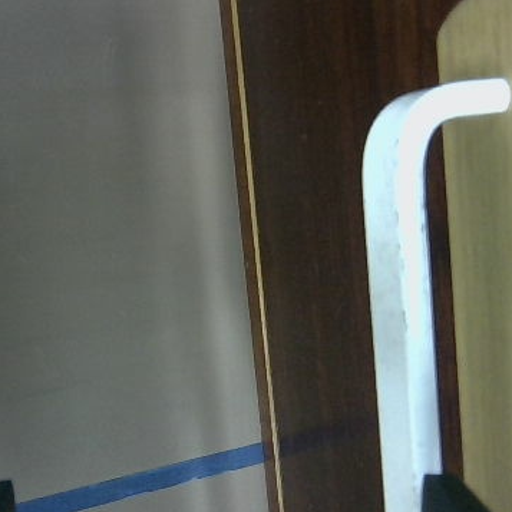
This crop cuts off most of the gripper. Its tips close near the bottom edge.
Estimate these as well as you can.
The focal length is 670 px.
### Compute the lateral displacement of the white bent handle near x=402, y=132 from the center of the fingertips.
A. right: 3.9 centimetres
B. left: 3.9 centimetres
A

